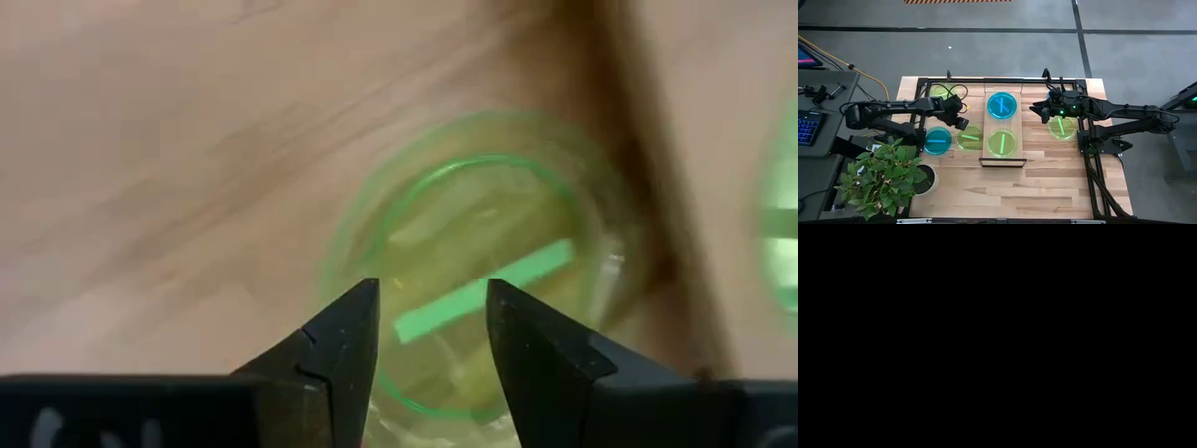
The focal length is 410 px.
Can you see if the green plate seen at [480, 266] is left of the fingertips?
No
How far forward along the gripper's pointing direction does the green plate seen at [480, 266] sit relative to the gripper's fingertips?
Roughly 7.4 cm
